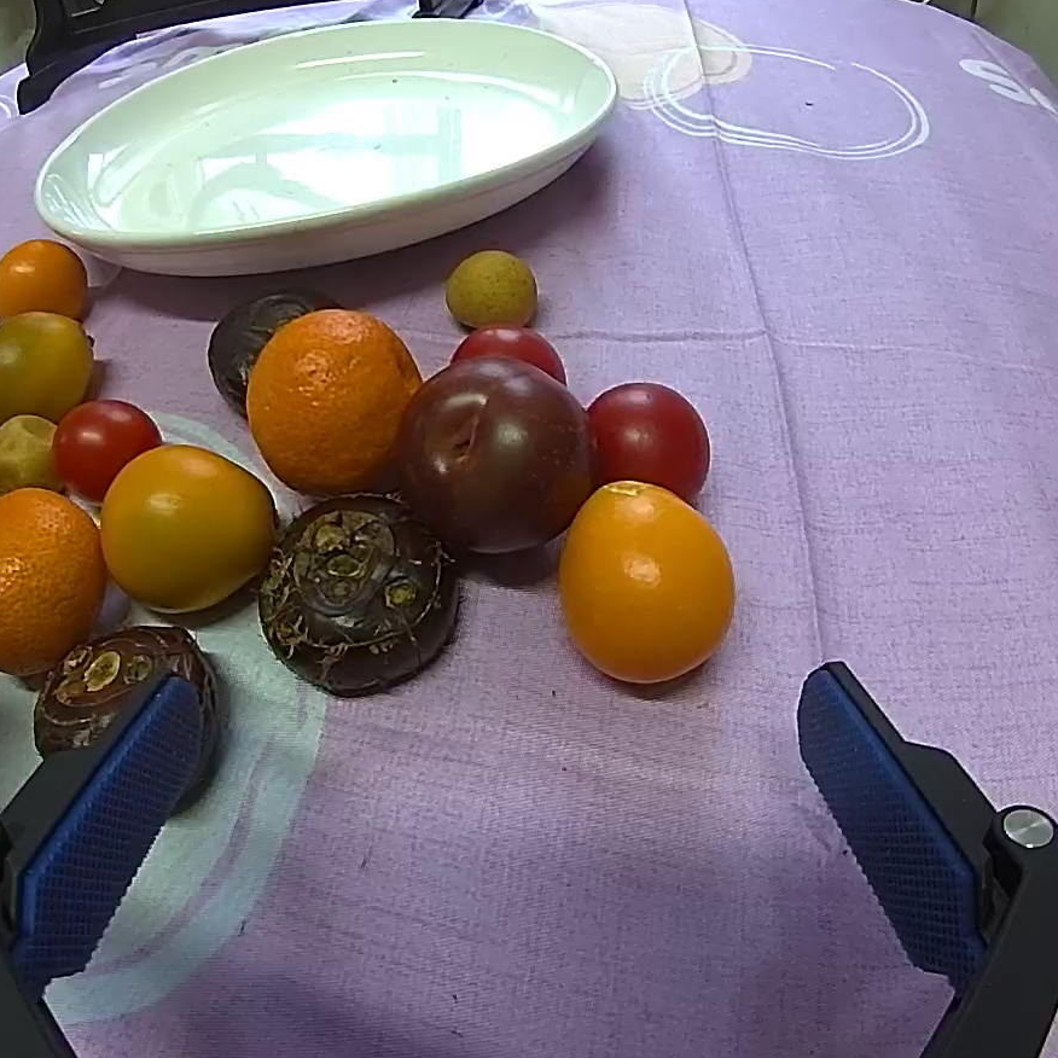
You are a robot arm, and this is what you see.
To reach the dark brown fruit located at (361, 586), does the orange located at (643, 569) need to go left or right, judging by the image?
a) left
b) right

a) left

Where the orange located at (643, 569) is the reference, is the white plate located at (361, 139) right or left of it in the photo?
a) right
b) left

b) left

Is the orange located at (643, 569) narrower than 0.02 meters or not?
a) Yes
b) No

b) No

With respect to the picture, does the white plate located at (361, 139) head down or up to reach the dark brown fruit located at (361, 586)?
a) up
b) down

b) down

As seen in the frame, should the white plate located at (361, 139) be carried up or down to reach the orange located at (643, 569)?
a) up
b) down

b) down

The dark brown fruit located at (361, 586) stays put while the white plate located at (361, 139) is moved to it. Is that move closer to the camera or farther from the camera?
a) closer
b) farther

a) closer

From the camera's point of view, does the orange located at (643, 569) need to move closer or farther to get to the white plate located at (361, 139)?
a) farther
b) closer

a) farther

